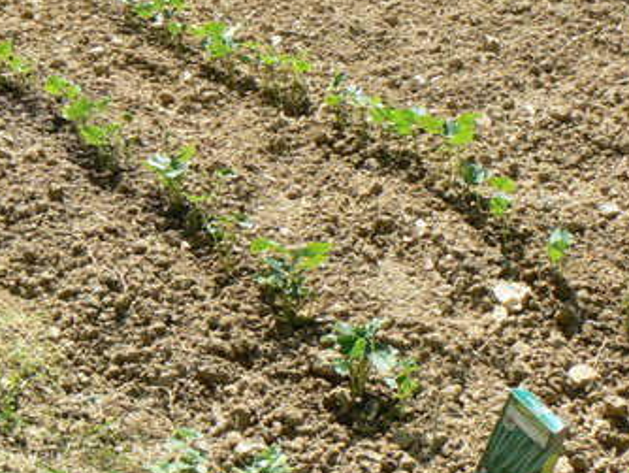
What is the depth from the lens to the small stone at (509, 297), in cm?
381.2
